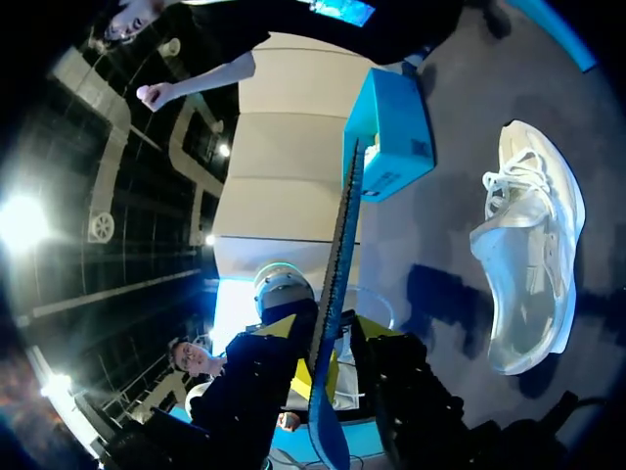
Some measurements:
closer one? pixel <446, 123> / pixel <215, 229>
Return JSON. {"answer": "pixel <446, 123>"}
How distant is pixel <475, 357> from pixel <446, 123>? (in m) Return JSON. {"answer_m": 0.46}
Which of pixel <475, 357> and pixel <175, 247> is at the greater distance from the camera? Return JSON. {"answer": "pixel <175, 247>"}
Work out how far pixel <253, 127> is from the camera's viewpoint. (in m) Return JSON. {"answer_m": 1.99}
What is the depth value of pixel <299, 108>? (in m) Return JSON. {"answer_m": 2.00}
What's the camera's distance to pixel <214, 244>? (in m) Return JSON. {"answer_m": 1.79}
